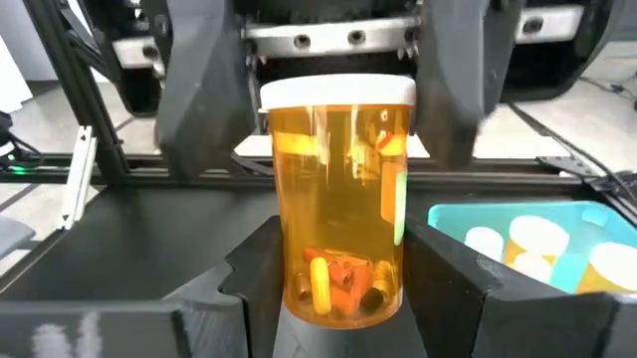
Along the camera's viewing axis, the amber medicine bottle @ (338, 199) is 3.2 inches out.
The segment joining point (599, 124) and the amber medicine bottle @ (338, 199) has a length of 124.8 inches.
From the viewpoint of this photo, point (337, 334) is 11.6 inches away.
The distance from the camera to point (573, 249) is 13.8 inches.
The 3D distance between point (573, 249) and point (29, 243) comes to 25.8 inches.
